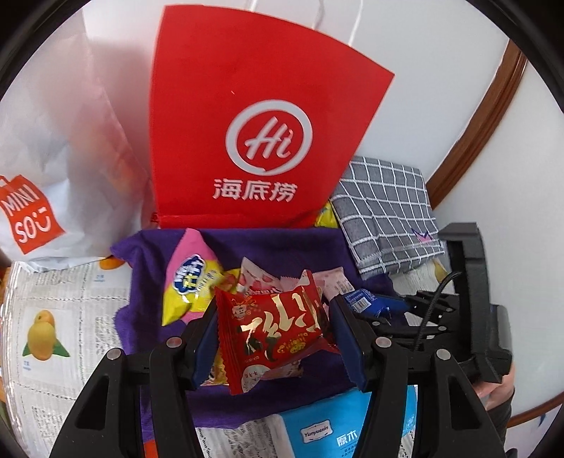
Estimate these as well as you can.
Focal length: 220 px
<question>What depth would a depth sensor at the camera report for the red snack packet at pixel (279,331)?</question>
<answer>103mm</answer>
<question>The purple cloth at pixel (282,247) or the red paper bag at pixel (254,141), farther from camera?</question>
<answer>the purple cloth</answer>
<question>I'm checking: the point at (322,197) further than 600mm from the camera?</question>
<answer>no</answer>
